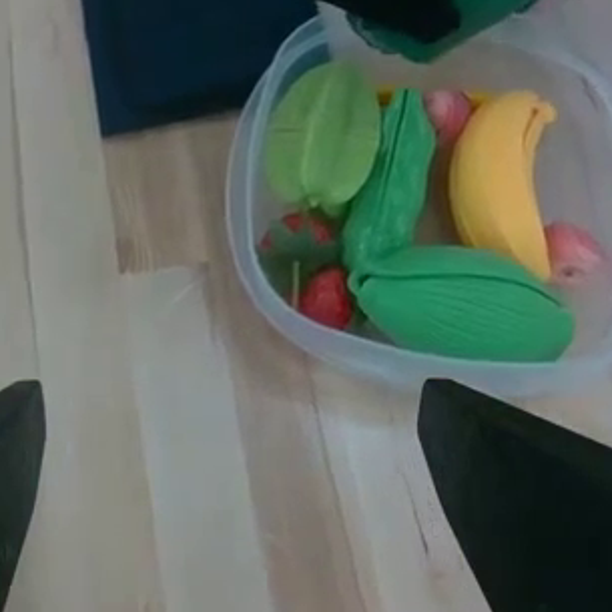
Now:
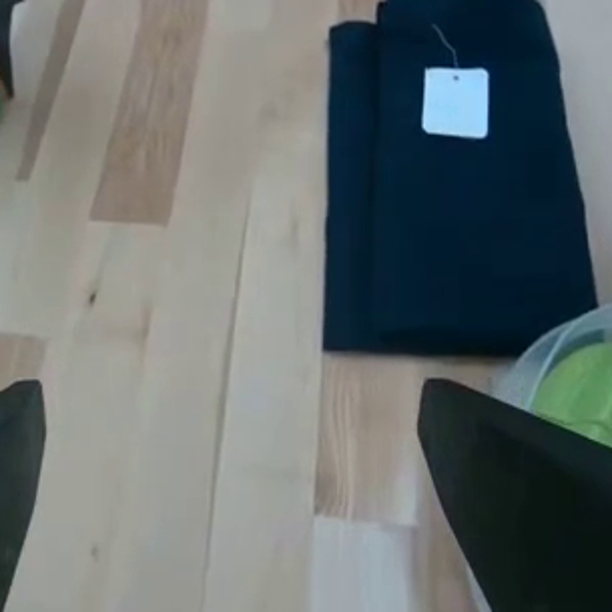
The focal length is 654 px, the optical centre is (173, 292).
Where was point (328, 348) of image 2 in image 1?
[105, 135]
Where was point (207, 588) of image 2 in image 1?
[40, 362]
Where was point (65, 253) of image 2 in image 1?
out of view
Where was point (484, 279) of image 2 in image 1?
[228, 38]
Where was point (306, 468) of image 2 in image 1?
[106, 240]
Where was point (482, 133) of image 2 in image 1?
out of view
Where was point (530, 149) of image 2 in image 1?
out of view
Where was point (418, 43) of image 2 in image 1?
out of view
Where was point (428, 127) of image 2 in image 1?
out of view
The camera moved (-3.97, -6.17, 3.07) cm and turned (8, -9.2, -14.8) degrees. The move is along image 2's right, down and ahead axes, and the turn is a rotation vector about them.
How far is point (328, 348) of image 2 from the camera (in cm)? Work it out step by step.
Same point in image 1: (105, 135)
Lens distortion: small
With the camera's turn undone = (105, 135) rotated by (-8, 9.2, 14.8) degrees = (239, 230)
Disparity in y = 230 − 348 = -118 px
Pixels from centre = 230 − 292 = -62 px
Depth = (focal length × move down − pixels from centre × move ahead) / disparity = (654 × (-6.17) − (-62) × 3.07) / (-118) = (-4035.18 − (-190.34)) / (-118) = -3844.84 / (-118) = 32.6 cm
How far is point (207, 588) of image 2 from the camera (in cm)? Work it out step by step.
Same point in image 1: (40, 362)
Lens distortion: small
With the camera's turn undone = (40, 362) rotated by (-8, 9.2, 14.8) degrees = (119, 430)
Disparity in y = 430 − 588 = -158 px
Pixels from centre = 430 − 292 = 138 px
Depth = (focal length × move down − pixels from centre × move ahead) / disparity = (654 × (-6.17) − 138 × 3.07) / (-158) = (-4035.18 − 423.66) / (-158) = -4458.84 / (-158) = 28.2 cm
